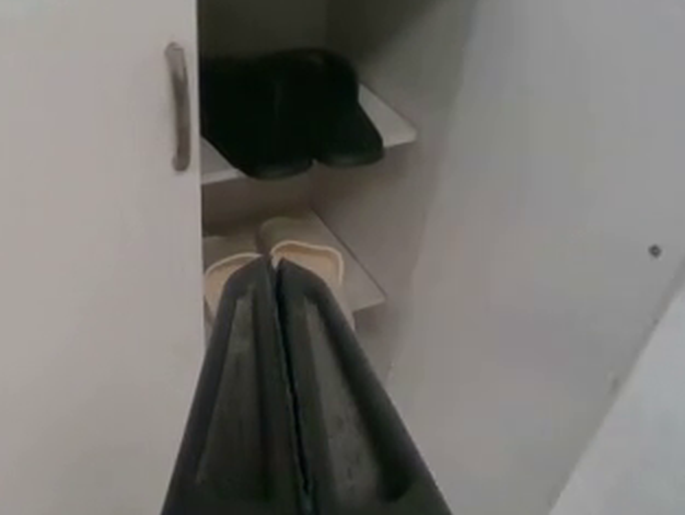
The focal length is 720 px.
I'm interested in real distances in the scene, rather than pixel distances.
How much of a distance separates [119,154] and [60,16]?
0.098 metres

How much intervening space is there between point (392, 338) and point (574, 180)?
0.315m

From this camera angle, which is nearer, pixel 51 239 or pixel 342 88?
pixel 51 239

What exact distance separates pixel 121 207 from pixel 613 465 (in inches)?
33.60

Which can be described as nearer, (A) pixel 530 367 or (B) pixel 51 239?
(B) pixel 51 239

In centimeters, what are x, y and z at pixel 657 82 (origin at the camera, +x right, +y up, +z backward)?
(17.6, 9.9, -46.5)

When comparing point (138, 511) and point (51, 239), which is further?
point (138, 511)

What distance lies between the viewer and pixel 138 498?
2.333 ft

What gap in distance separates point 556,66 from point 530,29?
0.034 m

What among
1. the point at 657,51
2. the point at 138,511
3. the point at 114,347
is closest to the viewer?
the point at 657,51

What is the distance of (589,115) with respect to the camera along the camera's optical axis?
0.508 meters

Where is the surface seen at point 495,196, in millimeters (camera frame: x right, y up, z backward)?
(114, 47, -606)

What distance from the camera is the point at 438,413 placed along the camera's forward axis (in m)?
0.745

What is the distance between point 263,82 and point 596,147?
0.988ft

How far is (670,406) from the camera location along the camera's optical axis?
1.173 m

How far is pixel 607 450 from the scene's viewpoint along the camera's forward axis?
3.584ft

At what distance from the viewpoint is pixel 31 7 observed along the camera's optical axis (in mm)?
391

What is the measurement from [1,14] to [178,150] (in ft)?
0.465

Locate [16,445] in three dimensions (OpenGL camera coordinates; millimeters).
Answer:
(-282, -162, -581)

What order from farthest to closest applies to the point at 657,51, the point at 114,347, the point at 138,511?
the point at 138,511, the point at 114,347, the point at 657,51

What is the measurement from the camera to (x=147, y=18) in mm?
429

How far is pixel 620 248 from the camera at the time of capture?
510 millimetres

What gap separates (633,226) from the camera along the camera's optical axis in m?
0.498
